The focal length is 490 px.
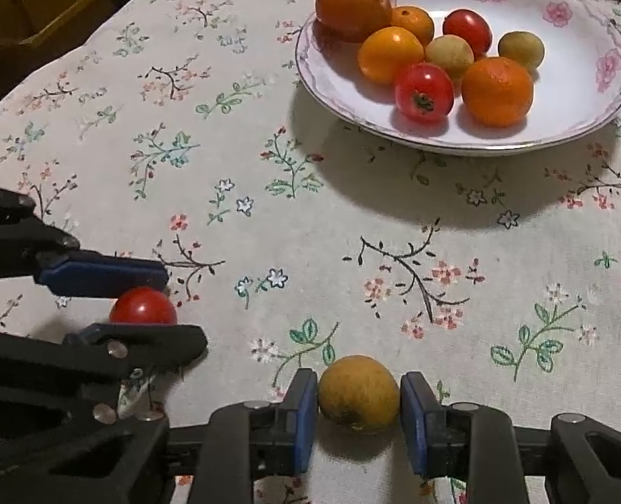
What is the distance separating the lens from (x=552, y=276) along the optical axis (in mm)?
183

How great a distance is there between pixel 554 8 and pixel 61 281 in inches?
12.10

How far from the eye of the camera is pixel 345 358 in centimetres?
14.3

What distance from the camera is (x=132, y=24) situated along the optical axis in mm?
373

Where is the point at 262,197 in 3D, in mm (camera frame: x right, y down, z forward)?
(-23, -27, 237)

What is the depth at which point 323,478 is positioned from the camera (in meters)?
0.158

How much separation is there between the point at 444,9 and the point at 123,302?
26.1 centimetres

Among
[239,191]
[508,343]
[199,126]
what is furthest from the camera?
[199,126]

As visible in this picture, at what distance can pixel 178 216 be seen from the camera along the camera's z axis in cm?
24.0

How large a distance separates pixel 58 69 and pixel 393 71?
0.289 metres

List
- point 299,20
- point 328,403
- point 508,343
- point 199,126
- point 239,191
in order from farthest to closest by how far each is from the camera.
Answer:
point 299,20
point 199,126
point 239,191
point 508,343
point 328,403

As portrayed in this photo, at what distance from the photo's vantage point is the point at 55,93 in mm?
335

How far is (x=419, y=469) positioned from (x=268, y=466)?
0.106 feet

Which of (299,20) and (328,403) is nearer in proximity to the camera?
(328,403)

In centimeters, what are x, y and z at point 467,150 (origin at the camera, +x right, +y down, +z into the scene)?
(6.2, -4.1, 18.6)

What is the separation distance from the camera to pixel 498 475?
6.8 centimetres

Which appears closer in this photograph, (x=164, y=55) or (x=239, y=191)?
(x=239, y=191)

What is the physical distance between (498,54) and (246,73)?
15.5 cm

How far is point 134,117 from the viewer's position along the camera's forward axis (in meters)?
0.295

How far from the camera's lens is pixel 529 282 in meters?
0.184

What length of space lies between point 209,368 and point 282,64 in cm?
20.0

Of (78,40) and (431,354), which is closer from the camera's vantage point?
(431,354)

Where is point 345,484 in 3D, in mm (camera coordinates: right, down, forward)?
(11, 80, 155)
